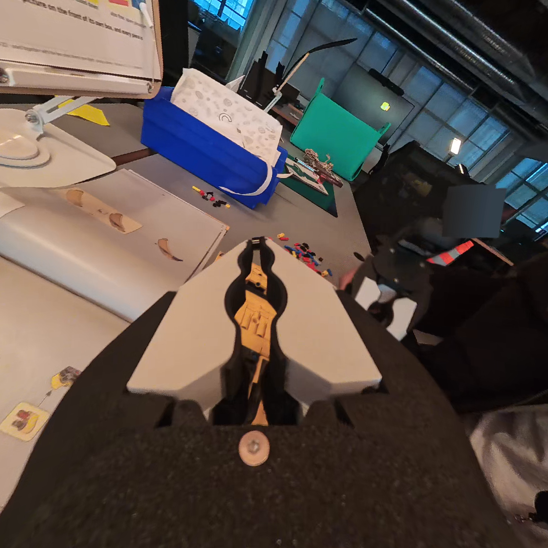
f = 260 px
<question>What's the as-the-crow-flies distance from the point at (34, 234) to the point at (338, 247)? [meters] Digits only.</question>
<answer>0.581</answer>
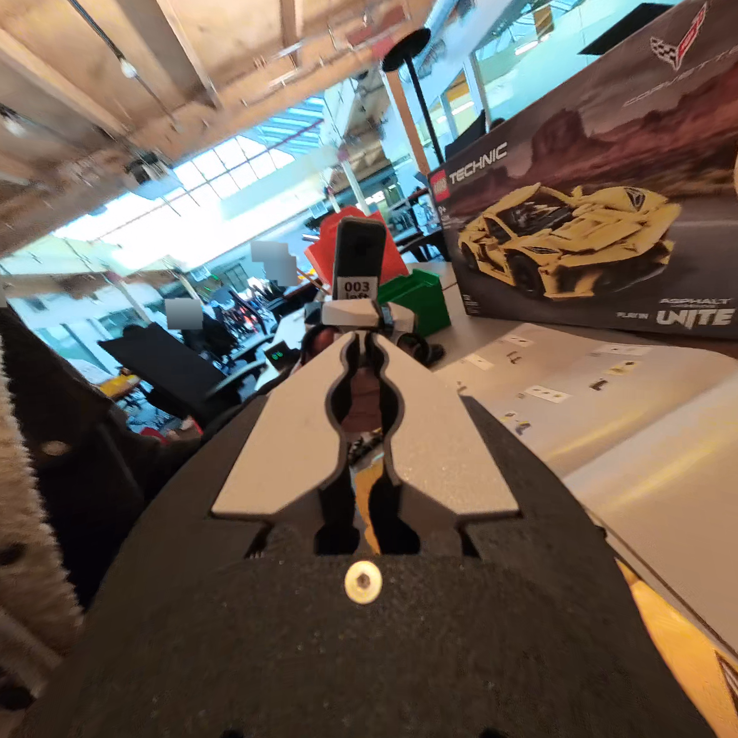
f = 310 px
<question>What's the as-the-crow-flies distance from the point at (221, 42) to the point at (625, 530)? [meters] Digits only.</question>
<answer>5.501</answer>
